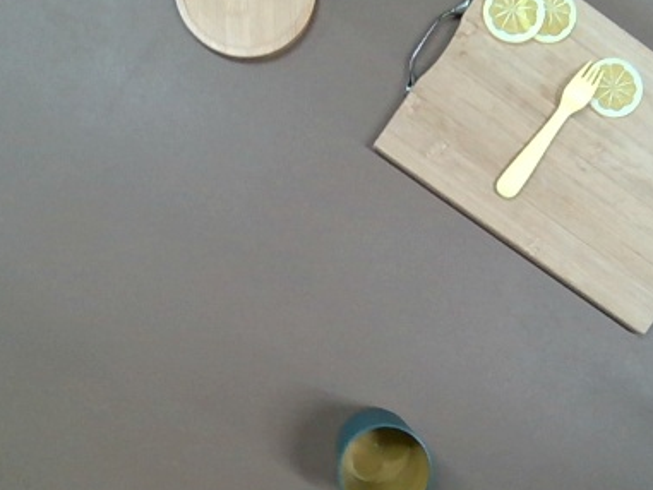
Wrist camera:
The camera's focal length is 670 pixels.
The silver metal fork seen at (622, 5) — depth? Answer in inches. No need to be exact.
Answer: Not found.
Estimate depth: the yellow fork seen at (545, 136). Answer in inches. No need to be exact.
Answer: 25
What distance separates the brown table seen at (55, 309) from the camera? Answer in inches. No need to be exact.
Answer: 26
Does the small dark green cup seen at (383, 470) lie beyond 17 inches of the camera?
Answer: Yes.
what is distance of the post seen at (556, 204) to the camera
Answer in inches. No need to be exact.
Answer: No post visible.
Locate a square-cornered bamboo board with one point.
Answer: (602, 187)
